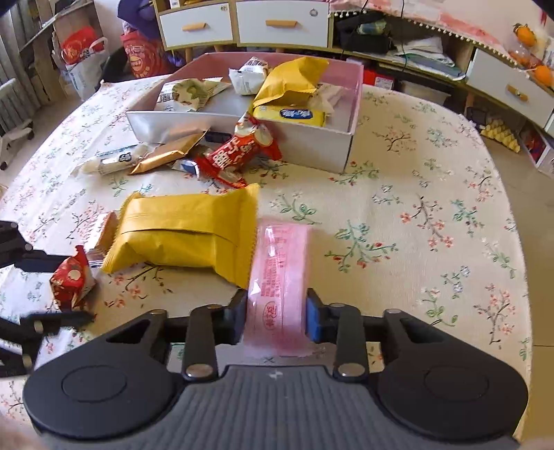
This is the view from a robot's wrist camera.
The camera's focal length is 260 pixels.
What's the camera depth reading for the surface at column 295, row 27? (Unit: inches) Answer: Roughly 28.8 inches.
the depth at the surface at column 468, row 251? (Unit: inches) Answer: About 7.0 inches from the camera.
Looking at this photo, what's the depth of the surface at column 484, row 274? (Unit: inches) Answer: 6.5 inches from the camera.
How do the surface at column 92, row 248 and the surface at column 251, row 341 compare, which is closer to the camera? Answer: The surface at column 251, row 341 is in front.
i need the depth for the surface at column 156, row 267
(Unit: inches) Answer: It's about 7.1 inches away.
Find the distance between the surface at column 467, row 348 and the camera. (Unit: inches) Answer: The surface at column 467, row 348 sits about 2.1 inches away.
What is the Euclidean distance between the surface at column 484, row 274 and the surface at column 156, row 267? (Unit: inches) Answer: approx 10.6 inches
